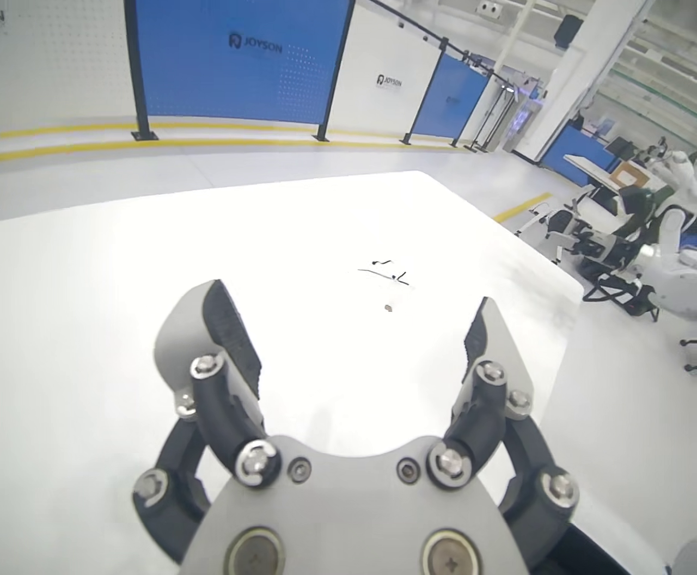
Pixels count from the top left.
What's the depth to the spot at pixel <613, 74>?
Approximately 12.0 ft

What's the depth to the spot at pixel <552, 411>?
Approximately 3.9 ft

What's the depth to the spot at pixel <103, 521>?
Approximately 0.5 ft

